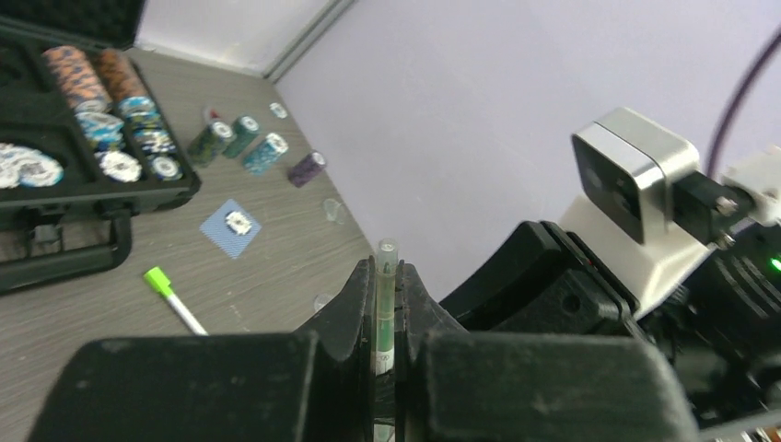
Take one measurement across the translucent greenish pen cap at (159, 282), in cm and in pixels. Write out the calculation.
Physical size ≈ 3.5 cm
Edge pixels: (149, 270), (170, 295)
Size in pixels = √((170 − 149)² + (295 − 270)²) = 33 px
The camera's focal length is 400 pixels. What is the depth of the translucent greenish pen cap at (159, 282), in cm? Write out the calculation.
Distance = focal length × physical size ÷ size in pixels = 400 × 3.5 ÷ 33 = 42.4 cm
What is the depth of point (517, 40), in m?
0.704
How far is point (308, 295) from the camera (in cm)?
61.5
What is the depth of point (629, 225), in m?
0.157
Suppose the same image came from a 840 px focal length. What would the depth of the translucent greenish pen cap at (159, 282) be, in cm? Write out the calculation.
Distance = focal length × physical size ÷ size in pixels = 840 × 3.5 ÷ 33 = 89.1 cm
